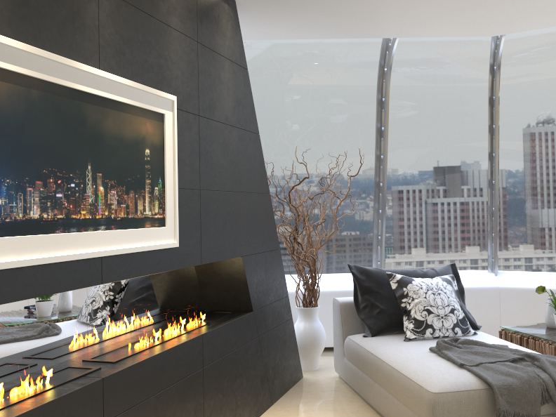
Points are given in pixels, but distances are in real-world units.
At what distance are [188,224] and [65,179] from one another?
108 centimetres

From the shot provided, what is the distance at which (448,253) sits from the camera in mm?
6874

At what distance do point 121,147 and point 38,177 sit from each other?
578 millimetres

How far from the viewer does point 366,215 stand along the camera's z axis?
22.1 feet

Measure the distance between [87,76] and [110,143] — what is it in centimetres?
32

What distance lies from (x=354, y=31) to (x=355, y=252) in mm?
2706

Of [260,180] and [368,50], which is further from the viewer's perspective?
[368,50]

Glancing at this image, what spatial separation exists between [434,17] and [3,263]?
363cm

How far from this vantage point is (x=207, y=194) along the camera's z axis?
374 centimetres

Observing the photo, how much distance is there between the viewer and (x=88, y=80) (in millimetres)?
2644

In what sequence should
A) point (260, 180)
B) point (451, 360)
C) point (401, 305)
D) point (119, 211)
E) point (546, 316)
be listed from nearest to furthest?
1. point (119, 211)
2. point (451, 360)
3. point (260, 180)
4. point (401, 305)
5. point (546, 316)

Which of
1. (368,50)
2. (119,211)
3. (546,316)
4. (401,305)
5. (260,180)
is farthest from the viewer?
(368,50)

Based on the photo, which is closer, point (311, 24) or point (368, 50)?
point (311, 24)

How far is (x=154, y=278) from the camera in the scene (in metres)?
3.87

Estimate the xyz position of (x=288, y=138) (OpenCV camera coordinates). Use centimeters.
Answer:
(11, -73, 650)

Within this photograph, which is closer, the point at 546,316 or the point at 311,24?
the point at 311,24

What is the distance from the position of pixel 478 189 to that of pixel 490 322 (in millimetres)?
1416

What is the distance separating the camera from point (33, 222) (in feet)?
7.65

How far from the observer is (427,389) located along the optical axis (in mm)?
3613

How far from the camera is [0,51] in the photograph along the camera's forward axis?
85.7 inches

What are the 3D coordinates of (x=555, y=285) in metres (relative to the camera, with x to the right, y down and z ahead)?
(2.79, 0.77, 6.17)

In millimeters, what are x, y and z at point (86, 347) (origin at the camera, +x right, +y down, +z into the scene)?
(-973, 709, 3236)

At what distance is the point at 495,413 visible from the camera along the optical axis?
3574 millimetres
